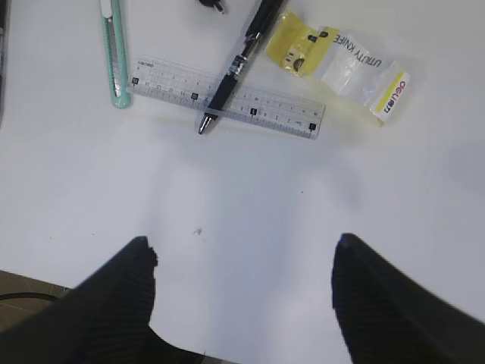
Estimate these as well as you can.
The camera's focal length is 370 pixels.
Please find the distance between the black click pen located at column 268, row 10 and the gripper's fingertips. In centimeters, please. Estimated at 24.1 cm.
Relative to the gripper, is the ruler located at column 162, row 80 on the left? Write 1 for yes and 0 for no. 1
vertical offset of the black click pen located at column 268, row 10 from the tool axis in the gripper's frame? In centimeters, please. It's 6.4 cm up in the gripper's frame.
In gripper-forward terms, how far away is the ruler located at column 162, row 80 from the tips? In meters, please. 0.210 m or so.
